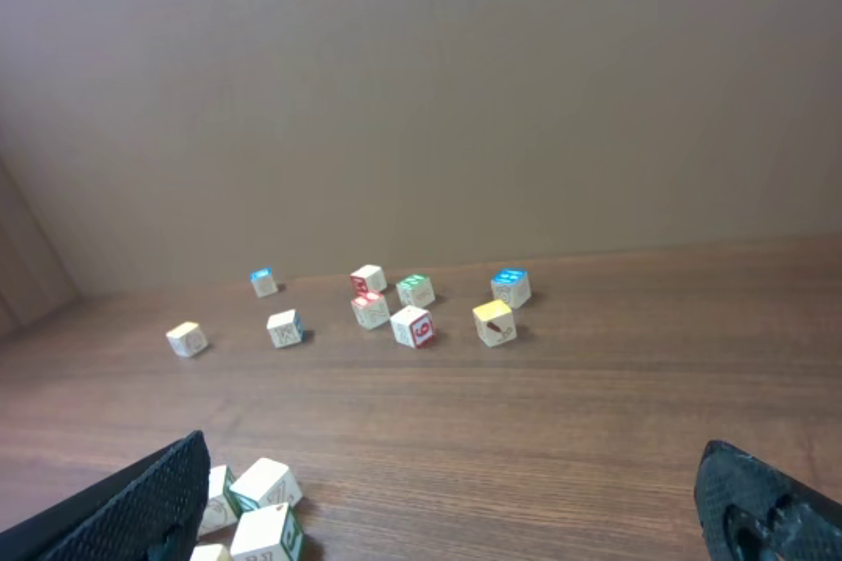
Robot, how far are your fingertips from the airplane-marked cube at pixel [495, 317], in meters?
0.373 meters.

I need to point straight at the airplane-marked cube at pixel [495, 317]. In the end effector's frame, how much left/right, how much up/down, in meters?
Right: 0.035 meters / down: 0.154 meters.

